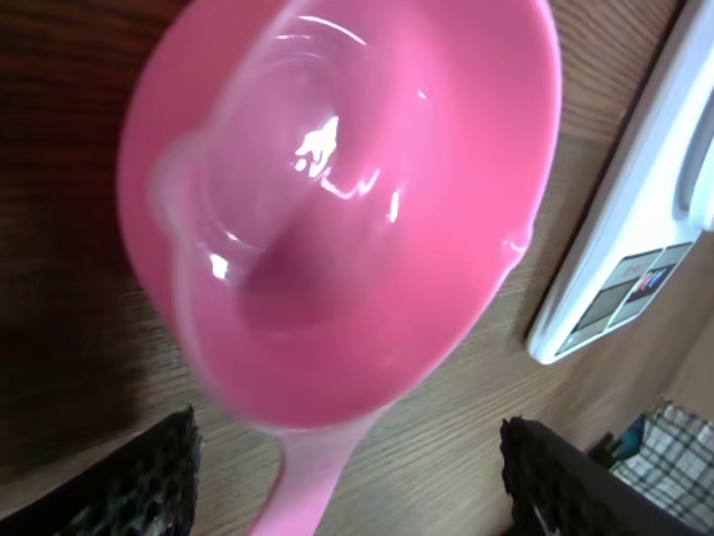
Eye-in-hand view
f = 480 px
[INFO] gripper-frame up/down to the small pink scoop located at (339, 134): 5.5 cm up.
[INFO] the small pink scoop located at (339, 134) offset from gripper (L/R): 0.3 cm to the left.
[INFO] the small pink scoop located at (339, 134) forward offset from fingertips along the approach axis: 2.3 cm.
